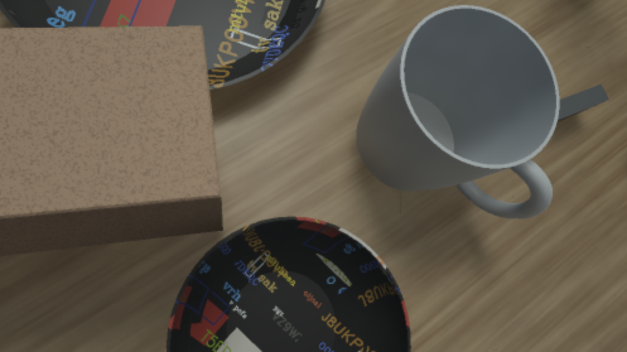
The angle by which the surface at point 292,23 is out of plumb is 52 degrees.
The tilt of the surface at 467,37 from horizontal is 89 degrees.
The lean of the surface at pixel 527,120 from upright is 1 degree.
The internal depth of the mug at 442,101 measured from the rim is 77 mm.
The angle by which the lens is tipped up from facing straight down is 21 degrees.
